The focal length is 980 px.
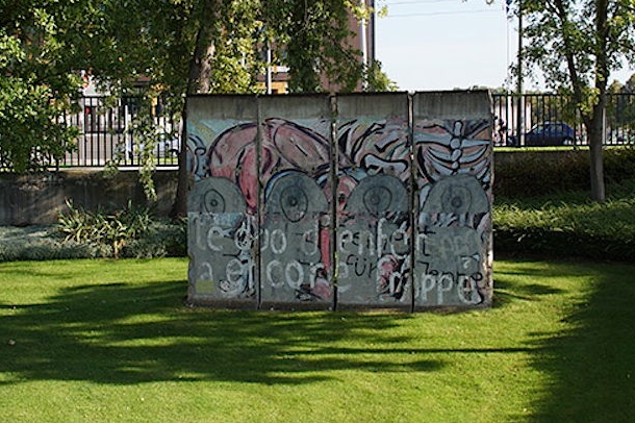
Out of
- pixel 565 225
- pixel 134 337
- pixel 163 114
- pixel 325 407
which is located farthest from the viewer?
pixel 163 114

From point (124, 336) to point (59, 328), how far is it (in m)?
0.92

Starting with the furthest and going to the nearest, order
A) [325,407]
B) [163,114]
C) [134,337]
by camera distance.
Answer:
[163,114] > [134,337] > [325,407]

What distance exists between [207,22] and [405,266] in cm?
766

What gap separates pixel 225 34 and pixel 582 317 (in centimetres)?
965

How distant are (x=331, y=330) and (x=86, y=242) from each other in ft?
24.9

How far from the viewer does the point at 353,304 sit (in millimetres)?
12118

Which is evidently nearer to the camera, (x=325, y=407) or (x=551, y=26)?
(x=325, y=407)

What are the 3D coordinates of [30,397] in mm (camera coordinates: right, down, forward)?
(-2500, 1616, 8653)

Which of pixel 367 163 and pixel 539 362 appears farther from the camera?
pixel 367 163

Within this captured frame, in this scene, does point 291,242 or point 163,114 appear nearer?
point 291,242

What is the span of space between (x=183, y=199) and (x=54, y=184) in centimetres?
255

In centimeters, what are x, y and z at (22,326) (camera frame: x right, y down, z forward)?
(-348, 135, 1164)

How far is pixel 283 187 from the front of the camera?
477 inches

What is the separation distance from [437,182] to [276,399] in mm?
4181

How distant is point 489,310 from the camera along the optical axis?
39.1ft

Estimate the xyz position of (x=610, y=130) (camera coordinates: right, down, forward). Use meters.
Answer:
(6.07, -1.67, 20.22)

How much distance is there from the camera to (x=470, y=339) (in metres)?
10.7

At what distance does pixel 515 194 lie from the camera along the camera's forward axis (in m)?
19.5

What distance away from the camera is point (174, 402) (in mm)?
8549

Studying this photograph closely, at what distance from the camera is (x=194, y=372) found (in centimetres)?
954

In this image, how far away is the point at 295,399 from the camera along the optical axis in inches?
340

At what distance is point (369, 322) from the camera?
11.5 m
